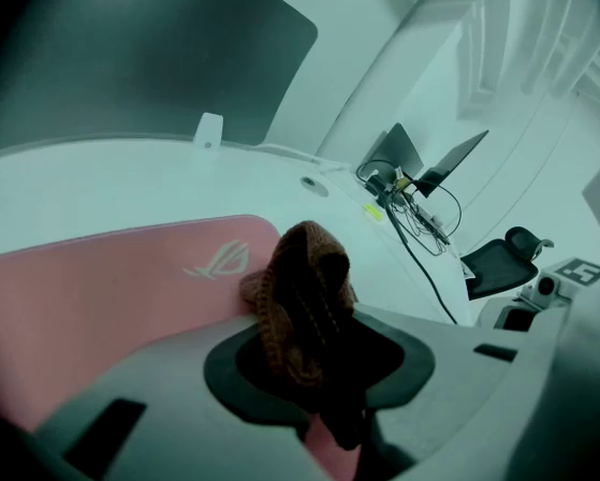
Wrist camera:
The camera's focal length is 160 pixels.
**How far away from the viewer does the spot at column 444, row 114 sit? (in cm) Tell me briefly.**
Looks like 62.3 centimetres.

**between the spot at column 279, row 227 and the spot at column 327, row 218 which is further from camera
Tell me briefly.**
The spot at column 327, row 218 is the farther one.

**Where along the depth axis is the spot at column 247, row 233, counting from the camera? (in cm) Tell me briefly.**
I'd estimate 16.1 centimetres.

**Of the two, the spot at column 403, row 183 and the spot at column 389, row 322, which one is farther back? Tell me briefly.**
The spot at column 403, row 183 is deeper.

